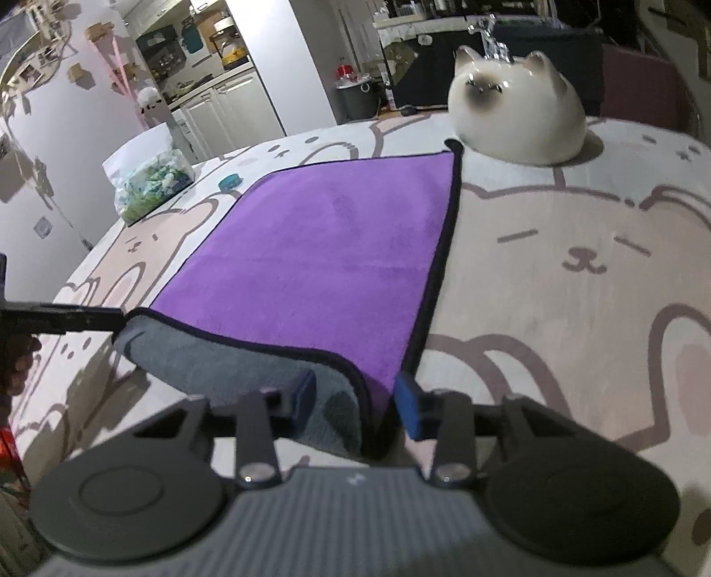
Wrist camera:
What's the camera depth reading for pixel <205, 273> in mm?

around 321 millimeters

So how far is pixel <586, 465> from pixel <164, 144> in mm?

around 763 millimeters

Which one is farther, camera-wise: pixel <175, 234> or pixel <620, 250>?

pixel <175, 234>

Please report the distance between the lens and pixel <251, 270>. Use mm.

around 301 millimeters

